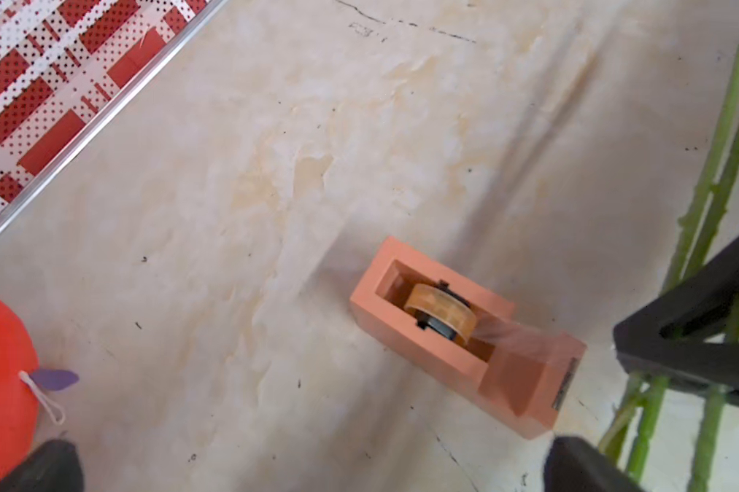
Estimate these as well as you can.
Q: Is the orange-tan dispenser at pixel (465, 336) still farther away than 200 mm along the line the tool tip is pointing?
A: no
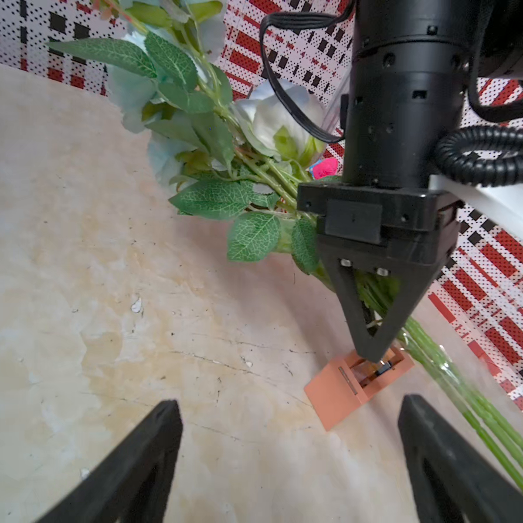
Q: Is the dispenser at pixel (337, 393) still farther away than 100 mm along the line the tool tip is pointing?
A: yes
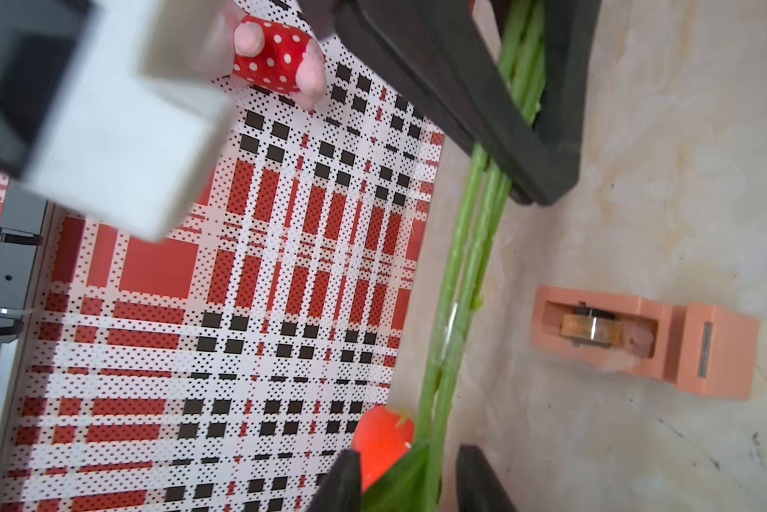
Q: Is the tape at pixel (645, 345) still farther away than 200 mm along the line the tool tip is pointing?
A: no
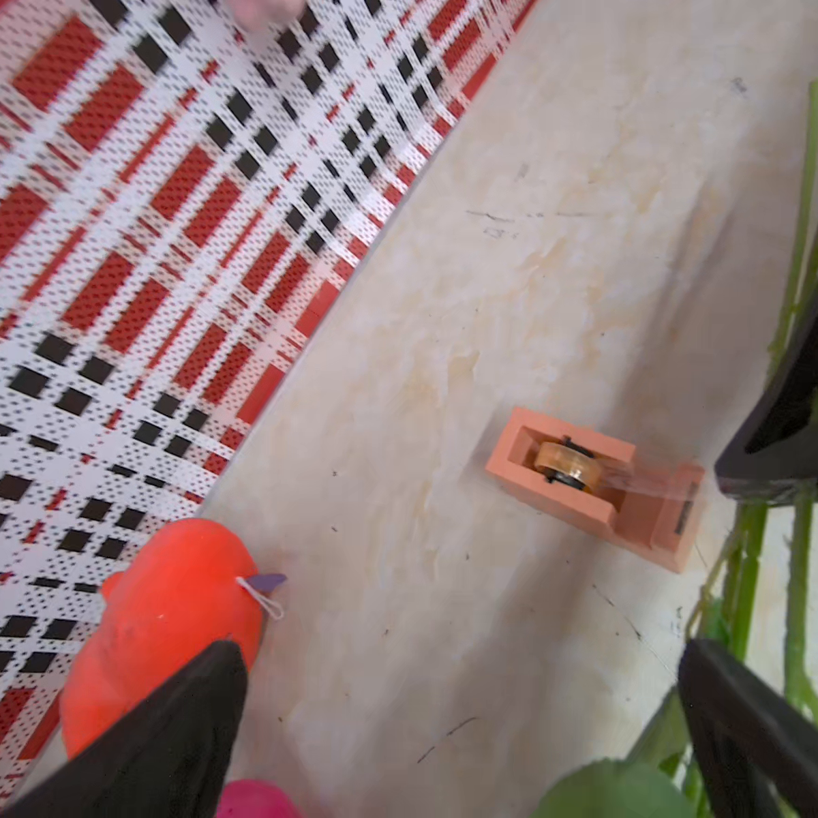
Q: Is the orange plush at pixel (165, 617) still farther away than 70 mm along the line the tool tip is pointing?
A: yes
